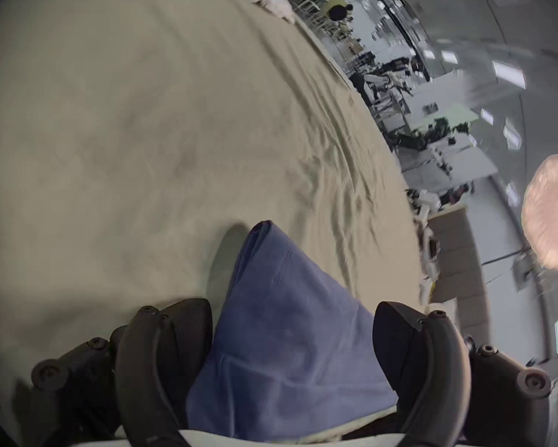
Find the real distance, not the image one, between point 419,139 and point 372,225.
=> Looks like 281.5 cm.
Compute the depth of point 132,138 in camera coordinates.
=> 8.9 cm, roughly.
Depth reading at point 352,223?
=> It's 26.5 cm away.
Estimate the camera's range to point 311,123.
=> Around 25.5 cm.
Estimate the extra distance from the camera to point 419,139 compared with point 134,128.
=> Point 419,139 sits 213.2 cm further back.
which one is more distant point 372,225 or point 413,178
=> Point 413,178 lies farther out.
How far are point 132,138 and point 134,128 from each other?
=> That's roughly 0.7 cm.
